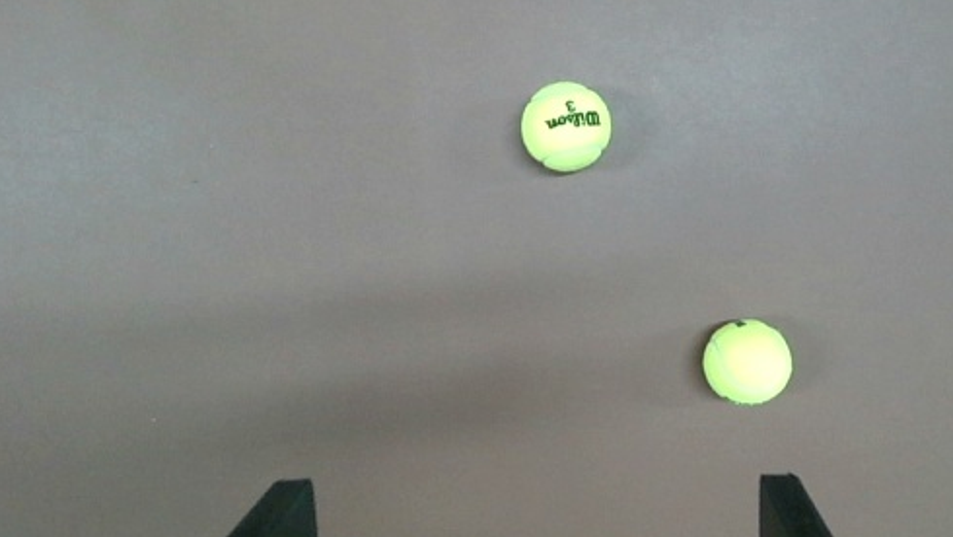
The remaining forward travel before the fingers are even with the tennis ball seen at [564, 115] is 40.3 cm.
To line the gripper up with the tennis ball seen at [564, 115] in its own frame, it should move 0.2 cm to the left and 8.7 cm up.
